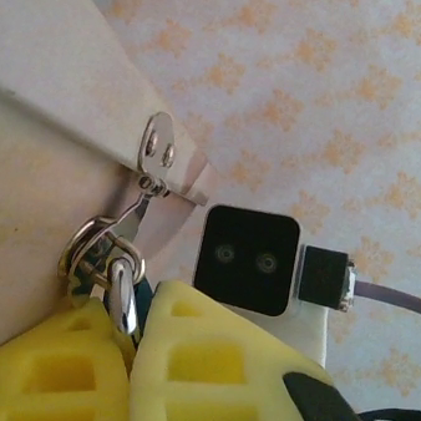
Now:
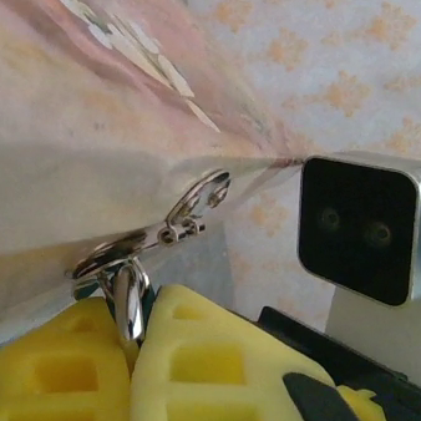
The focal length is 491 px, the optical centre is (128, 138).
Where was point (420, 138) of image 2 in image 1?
[314, 210]
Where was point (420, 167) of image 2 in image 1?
moved
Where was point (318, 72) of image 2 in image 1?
[223, 152]
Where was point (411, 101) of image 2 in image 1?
[304, 176]
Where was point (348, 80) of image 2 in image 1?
[249, 158]
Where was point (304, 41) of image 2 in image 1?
[209, 124]
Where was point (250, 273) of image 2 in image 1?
hidden
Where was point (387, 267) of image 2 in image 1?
moved
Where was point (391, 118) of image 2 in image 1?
[289, 192]
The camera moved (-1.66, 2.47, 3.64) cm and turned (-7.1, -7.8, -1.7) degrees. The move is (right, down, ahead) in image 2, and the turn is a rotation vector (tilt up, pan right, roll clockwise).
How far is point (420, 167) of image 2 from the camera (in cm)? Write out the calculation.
Same point in image 1: it moved, so can't triangulate
Estimated depth ≈ 14.8 cm
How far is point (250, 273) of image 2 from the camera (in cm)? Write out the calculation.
Same point in image 1: hidden, so can't triangulate
Estimated depth ≈ 68.0 cm
